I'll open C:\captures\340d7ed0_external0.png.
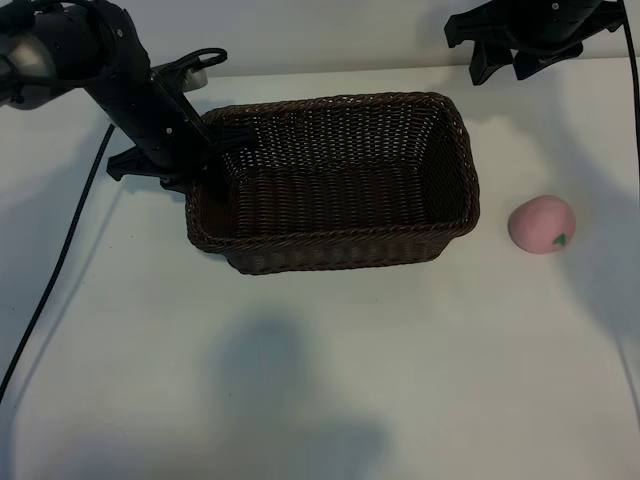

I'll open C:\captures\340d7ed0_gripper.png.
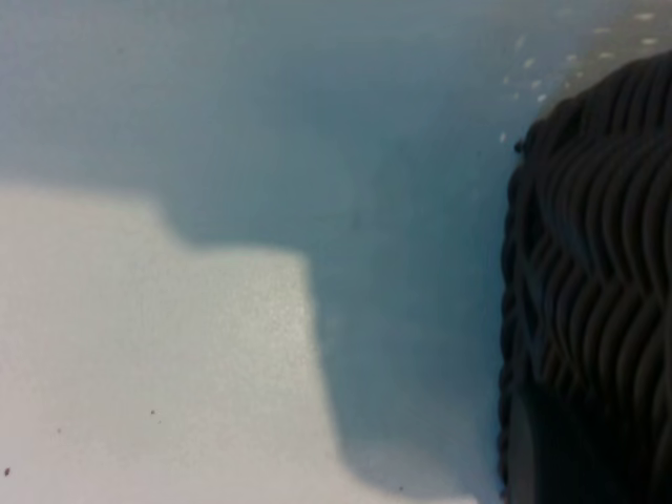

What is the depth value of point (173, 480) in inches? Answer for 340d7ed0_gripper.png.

5.9

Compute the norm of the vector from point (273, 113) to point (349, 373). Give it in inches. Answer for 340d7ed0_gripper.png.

3.0

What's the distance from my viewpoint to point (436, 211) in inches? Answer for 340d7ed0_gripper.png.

5.8

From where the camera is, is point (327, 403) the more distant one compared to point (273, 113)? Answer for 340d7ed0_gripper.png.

yes

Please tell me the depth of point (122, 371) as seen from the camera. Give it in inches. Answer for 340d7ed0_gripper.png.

5.4

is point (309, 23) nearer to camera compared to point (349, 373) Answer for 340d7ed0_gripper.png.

yes

